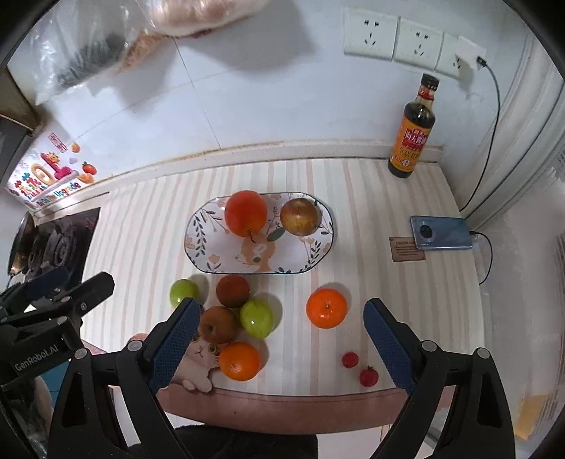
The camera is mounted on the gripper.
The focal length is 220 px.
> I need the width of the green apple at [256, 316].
5.0 cm
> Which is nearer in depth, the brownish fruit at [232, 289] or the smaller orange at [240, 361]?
The smaller orange
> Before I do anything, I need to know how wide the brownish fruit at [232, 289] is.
5.3 cm
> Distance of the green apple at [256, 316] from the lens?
30.2 cm
